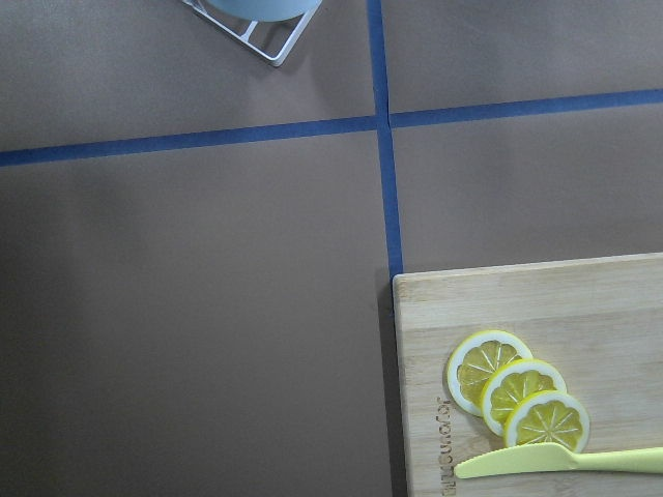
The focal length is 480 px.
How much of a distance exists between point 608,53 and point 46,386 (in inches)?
18.03

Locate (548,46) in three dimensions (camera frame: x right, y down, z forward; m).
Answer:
(0.148, -0.140, 0.328)

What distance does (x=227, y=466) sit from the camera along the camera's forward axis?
0.35m

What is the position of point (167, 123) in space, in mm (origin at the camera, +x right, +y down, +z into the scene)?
(-114, -88, 333)

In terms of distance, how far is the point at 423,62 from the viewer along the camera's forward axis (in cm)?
33.0

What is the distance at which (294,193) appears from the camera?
33.5cm

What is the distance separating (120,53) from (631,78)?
351 mm

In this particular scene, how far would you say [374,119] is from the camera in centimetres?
33.2

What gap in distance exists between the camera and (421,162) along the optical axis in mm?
334

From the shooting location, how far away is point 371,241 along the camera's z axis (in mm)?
337

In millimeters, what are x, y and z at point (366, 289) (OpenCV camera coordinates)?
(24, 27, 339)

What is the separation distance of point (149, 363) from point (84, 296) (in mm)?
66

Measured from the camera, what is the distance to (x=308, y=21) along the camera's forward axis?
32.7cm

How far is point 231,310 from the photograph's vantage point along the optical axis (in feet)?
1.12

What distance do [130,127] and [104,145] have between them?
0.02 m

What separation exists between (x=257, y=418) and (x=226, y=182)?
169 mm

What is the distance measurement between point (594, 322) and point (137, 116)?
1.123ft

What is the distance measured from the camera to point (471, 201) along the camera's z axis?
0.34 m
